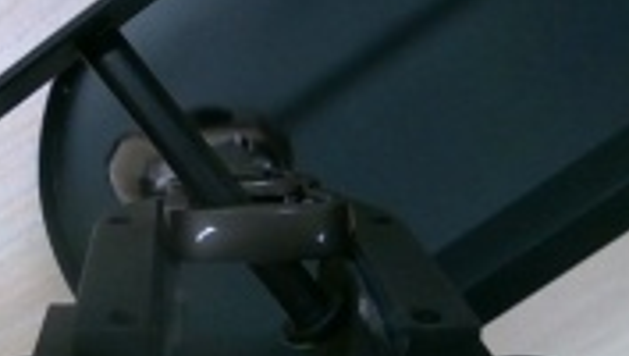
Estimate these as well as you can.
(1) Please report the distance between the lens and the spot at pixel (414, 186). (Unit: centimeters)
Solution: 27.6 cm.
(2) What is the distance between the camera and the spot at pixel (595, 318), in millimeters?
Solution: 294 mm.
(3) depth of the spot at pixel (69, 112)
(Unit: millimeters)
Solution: 248 mm.
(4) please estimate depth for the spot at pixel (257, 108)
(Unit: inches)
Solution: 10.3 in.
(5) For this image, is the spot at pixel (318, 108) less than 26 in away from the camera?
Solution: Yes.
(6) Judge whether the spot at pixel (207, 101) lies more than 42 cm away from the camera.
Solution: No.
